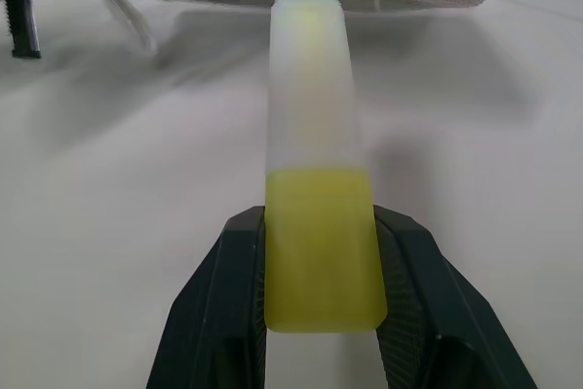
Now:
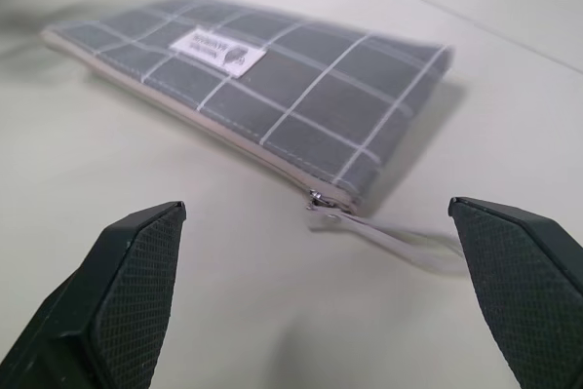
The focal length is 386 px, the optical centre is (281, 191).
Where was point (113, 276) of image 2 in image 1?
on the gripper
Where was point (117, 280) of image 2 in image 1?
on the gripper
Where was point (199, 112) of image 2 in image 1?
moved
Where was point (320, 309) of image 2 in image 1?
hidden
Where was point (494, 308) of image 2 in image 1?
on the gripper
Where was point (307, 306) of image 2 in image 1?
hidden
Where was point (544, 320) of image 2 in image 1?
on the gripper
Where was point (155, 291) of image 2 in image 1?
on the gripper
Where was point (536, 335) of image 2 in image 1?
on the gripper
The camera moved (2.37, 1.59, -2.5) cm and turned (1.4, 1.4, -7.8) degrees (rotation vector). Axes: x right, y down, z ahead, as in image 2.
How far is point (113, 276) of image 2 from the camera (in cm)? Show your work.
Same point in image 1: it moves with the camera, so can't triangulate
Estimated depth ~ 6.3 cm
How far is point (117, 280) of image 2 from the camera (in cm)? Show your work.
Same point in image 1: it moves with the camera, so can't triangulate
Estimated depth ~ 6.3 cm
